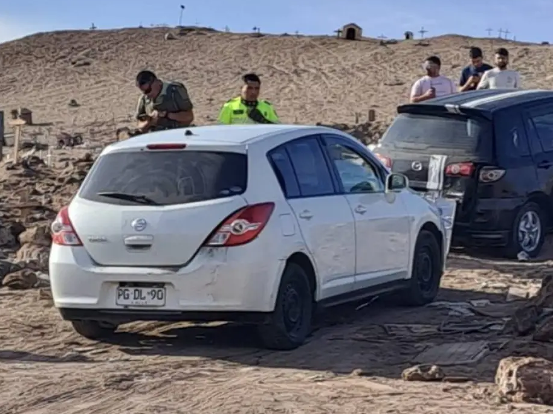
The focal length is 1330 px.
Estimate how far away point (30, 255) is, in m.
13.227
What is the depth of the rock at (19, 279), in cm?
1200.8
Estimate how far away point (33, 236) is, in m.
13.766
